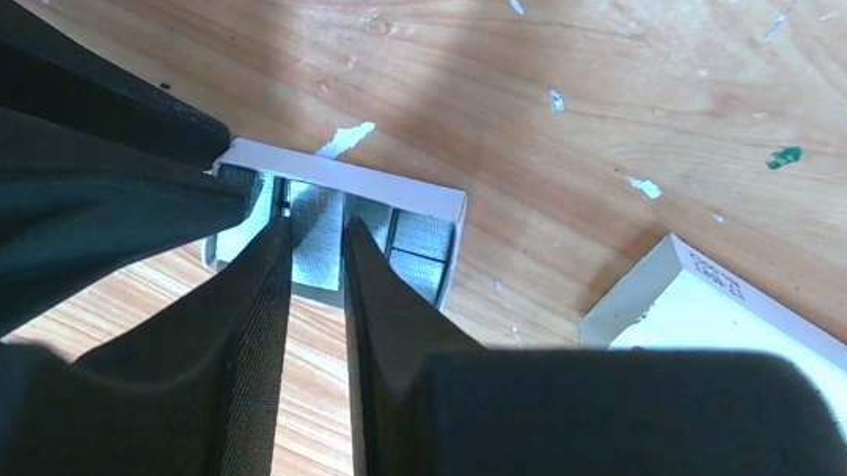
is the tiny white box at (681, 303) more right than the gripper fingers Yes.
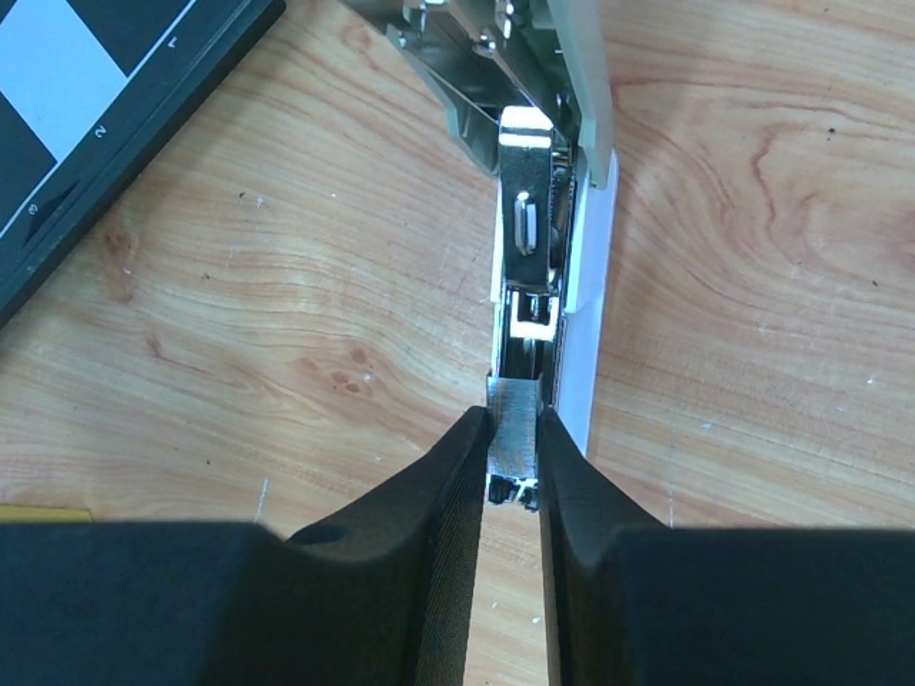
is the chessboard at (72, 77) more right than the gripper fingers No.
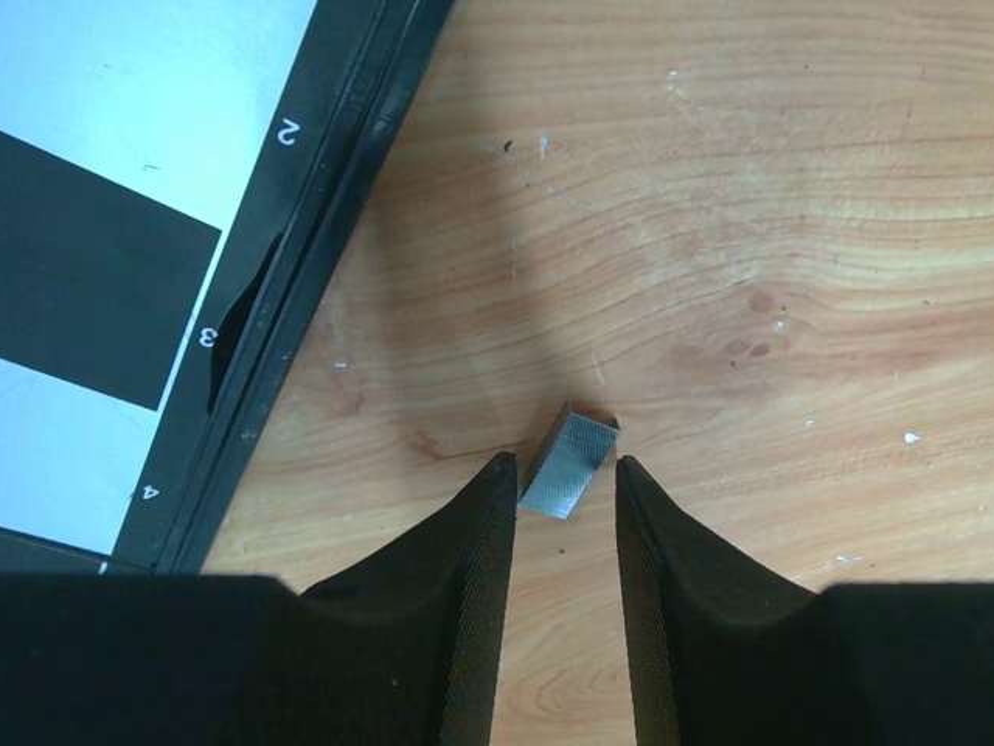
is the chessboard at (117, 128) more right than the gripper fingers No.
